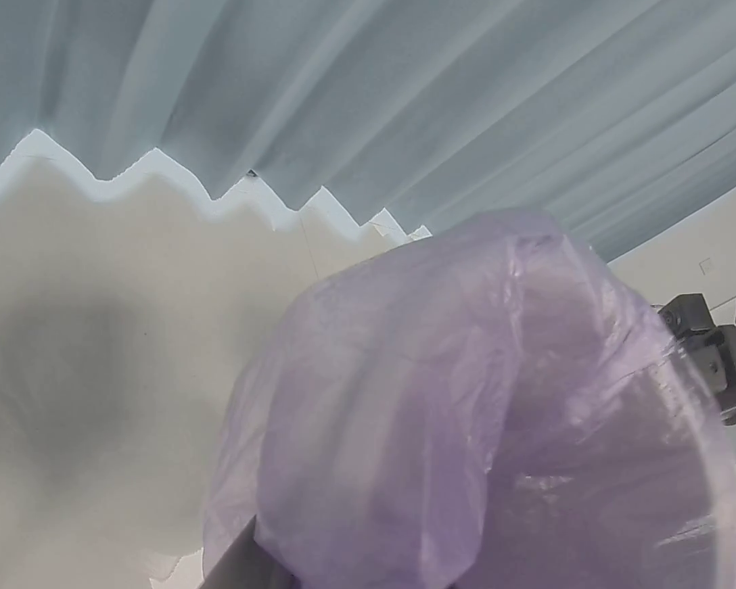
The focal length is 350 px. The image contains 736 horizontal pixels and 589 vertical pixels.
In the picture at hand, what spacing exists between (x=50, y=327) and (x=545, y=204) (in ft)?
4.28

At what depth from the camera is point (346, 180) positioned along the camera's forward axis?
0.78 m

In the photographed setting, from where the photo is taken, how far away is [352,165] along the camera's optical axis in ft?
2.46

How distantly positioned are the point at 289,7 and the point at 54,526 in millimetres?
666

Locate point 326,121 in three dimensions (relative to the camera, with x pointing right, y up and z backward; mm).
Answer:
(-65, 295, -559)

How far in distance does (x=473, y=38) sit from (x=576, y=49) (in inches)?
9.40

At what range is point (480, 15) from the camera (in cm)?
40.4

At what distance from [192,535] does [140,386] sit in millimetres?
205

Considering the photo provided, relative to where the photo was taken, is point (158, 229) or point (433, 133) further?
point (433, 133)

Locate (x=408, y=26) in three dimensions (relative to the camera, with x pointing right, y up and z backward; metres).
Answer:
(0.068, 0.385, -0.437)

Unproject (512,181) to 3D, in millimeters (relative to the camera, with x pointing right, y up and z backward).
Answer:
(402, 309, -923)

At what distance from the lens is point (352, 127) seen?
0.56 m

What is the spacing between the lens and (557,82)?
25.30 inches

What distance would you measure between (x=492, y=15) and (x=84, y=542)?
836 mm

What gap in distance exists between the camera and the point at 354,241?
851 millimetres

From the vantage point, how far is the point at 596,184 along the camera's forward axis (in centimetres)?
107.9

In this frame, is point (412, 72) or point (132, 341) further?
point (412, 72)

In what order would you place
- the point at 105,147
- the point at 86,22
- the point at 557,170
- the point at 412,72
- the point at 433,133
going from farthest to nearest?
the point at 557,170 > the point at 433,133 > the point at 412,72 > the point at 105,147 > the point at 86,22

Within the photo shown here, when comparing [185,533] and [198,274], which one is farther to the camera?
[198,274]

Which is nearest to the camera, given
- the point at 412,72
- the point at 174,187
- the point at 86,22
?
the point at 86,22

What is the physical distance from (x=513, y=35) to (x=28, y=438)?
0.92m

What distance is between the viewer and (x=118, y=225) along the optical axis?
45.0cm

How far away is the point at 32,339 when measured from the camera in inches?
12.11
